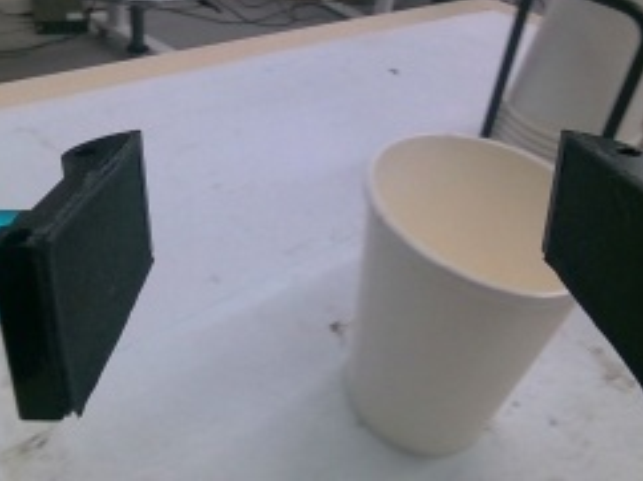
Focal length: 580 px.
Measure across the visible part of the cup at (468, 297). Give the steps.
Actual size ≈ 5.9 cm
Opposite edges: (360, 286), (569, 309)
Size in pixels = sqrt((569 - 360)^2 + (309 - 286)^2) = 210 px
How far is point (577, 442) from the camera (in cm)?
20.9
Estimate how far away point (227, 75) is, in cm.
43.3
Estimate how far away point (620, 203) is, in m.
0.086
